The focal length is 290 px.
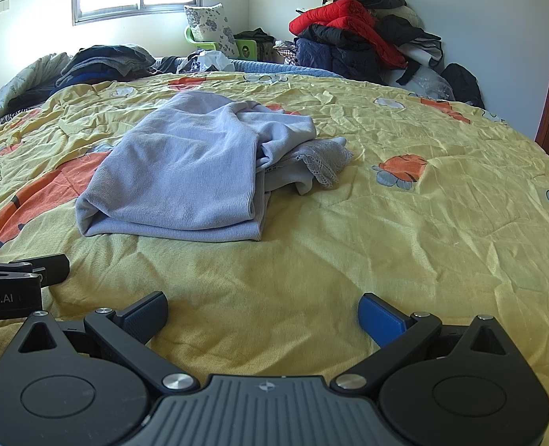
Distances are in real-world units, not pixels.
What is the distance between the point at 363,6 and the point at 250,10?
159.4 centimetres

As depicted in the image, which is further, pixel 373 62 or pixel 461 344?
pixel 373 62

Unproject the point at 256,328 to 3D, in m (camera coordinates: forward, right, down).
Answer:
(0.134, -0.008, 0.050)

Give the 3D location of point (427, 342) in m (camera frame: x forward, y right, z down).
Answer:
(0.069, 0.043, 0.033)

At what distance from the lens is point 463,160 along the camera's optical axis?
0.301 metres

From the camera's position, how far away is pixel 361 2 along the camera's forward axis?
1237mm

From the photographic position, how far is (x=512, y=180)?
0.280 m

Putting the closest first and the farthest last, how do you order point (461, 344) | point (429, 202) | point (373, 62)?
point (461, 344)
point (429, 202)
point (373, 62)

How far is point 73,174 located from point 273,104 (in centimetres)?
30.6

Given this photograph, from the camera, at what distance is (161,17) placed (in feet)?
5.985

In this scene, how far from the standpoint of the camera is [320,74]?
2.272 feet

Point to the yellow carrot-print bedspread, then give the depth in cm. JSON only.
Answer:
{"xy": [407, 238], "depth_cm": 19.0}

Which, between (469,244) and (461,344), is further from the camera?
(469,244)

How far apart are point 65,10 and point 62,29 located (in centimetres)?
15.1

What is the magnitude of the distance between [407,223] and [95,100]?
2.052 feet

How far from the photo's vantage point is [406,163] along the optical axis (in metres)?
0.289

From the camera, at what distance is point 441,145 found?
0.342 meters

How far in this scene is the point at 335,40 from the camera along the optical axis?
1264mm
